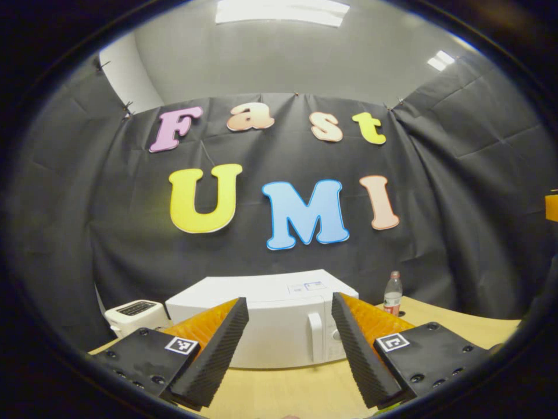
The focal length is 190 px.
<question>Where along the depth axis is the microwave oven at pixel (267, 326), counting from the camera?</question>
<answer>0.319 meters</answer>
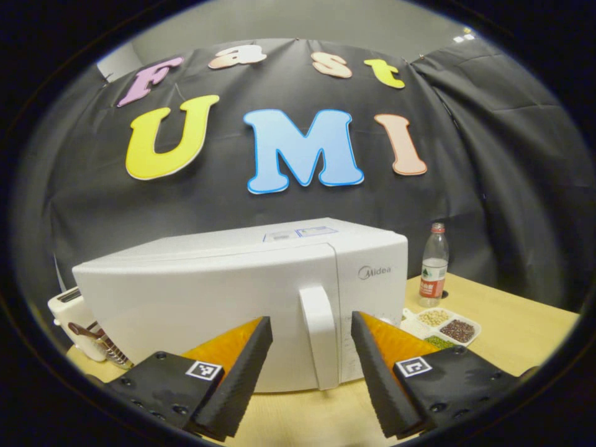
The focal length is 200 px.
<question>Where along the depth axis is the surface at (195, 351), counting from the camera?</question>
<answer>0.084 meters</answer>
